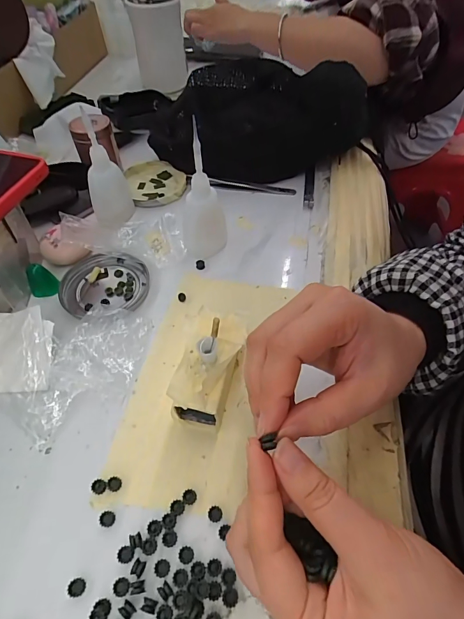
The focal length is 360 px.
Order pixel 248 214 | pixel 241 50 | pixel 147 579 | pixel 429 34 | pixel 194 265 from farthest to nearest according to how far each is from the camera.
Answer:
pixel 241 50 → pixel 429 34 → pixel 248 214 → pixel 194 265 → pixel 147 579

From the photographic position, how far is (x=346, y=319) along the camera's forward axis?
0.597ft

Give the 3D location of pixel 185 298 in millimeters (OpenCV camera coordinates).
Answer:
(-42, -10, 330)

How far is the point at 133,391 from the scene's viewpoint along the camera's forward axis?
10.98 inches

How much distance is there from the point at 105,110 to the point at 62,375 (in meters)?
0.365

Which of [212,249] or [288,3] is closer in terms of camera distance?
[212,249]

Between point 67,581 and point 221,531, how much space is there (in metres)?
0.090

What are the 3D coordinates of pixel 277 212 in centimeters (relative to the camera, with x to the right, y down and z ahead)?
(5.1, -11.0, 41.0)

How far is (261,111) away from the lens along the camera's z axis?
0.399 meters

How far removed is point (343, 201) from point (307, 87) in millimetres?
124

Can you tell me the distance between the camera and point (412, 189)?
107.0cm

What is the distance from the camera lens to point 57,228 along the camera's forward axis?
0.357 m

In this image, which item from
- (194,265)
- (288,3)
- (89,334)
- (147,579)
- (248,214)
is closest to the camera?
(147,579)

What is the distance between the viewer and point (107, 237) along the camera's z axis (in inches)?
14.47

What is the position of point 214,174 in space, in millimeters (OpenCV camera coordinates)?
(-20, -158, 424)

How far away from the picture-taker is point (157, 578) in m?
0.207

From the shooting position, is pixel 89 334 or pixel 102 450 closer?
pixel 102 450

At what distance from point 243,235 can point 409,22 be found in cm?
38.9

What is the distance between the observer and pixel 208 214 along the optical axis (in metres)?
0.336

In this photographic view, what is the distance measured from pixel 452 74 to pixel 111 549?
0.946 m

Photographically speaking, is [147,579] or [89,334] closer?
[147,579]

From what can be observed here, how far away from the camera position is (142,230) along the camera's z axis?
0.387 m

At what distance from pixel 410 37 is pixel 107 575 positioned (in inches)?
26.22
